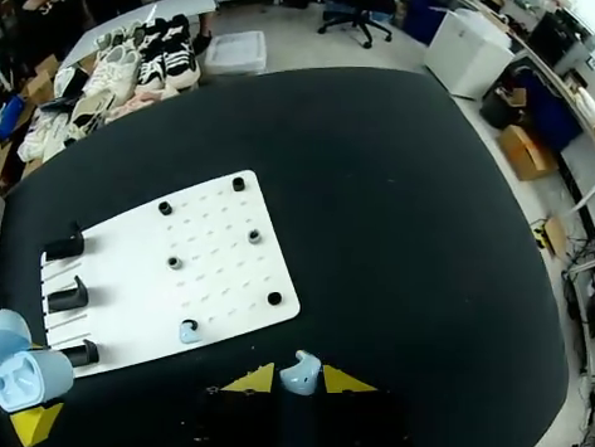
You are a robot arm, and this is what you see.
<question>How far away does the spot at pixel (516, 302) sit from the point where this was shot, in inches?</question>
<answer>10.1</answer>
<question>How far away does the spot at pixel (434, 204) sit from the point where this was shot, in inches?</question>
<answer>11.7</answer>
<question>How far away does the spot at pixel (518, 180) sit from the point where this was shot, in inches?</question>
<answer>56.5</answer>
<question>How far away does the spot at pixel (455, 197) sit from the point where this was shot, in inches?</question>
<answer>12.1</answer>
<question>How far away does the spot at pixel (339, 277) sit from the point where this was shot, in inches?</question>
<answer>9.8</answer>
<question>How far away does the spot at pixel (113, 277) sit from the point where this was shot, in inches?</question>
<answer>8.8</answer>
